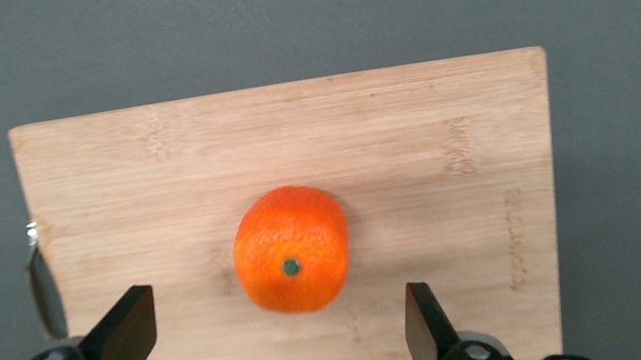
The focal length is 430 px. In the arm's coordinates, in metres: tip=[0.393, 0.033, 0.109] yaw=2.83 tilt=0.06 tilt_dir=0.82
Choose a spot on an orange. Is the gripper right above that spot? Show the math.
Orange: at (290, 250)
Where the gripper would land: (291, 256)
Error right in the picture ~ 0.000 m
Error up in the picture ~ 0.003 m
Picture right, in the arm's axes = (cos(yaw), sin(yaw)) = (cos(2.83), sin(2.83)) = (-0.952, 0.307)
Picture up, in the arm's axes = (-sin(yaw), cos(yaw)) = (-0.307, -0.952)
Move = error right * picture right + error up * picture up = 0.000 * (-0.952, 0.307) + 0.003 * (-0.307, -0.952) = (-0.001, -0.003) m
Goal = tip + move = (0.393, 0.033) + (-0.001, -0.003) = (0.392, 0.030) m
Length of the move = sqrt((-0.001)**2 + (-0.003)**2) = 0.003 m
Lined up (within 0.02 m)? 0.003 < 0.02, so yes
